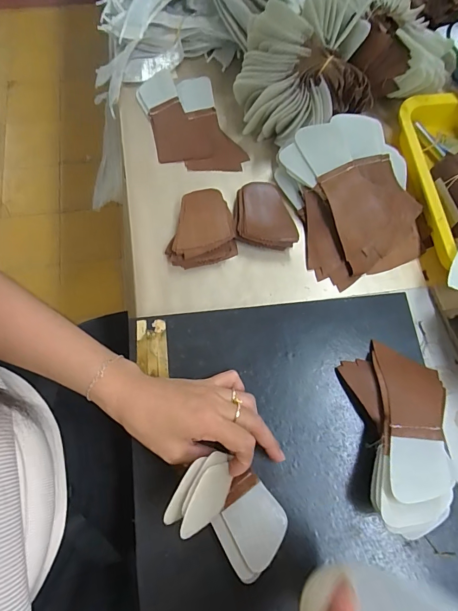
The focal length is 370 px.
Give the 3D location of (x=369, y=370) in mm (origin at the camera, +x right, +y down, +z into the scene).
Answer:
(142, 66, 375)

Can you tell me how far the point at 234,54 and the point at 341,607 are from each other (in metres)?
0.626

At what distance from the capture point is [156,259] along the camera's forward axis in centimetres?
43.8

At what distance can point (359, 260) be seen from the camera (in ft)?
1.432

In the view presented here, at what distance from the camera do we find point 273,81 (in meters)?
0.455

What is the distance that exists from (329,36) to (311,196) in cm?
20.9

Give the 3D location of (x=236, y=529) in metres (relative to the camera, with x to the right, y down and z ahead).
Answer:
(0.006, 0.194, 0.320)

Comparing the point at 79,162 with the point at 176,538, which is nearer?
the point at 176,538

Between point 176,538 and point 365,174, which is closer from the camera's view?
point 176,538

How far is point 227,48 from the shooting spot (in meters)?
0.530

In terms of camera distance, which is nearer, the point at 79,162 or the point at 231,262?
the point at 231,262

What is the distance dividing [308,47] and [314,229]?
0.742 feet

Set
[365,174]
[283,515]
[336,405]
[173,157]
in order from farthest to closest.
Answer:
[173,157], [365,174], [336,405], [283,515]

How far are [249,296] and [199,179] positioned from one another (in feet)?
0.544

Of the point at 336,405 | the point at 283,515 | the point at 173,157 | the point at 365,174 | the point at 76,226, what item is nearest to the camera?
the point at 283,515

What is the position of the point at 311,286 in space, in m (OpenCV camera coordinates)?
(0.097, -0.023, 0.438)

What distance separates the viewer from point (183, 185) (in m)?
0.465

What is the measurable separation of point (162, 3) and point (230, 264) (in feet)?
1.260

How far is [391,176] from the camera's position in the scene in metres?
0.436

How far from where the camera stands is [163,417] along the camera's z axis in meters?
0.301

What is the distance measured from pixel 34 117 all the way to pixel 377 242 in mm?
1578

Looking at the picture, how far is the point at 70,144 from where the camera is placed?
144.4 centimetres

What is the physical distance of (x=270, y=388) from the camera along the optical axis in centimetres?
37.4
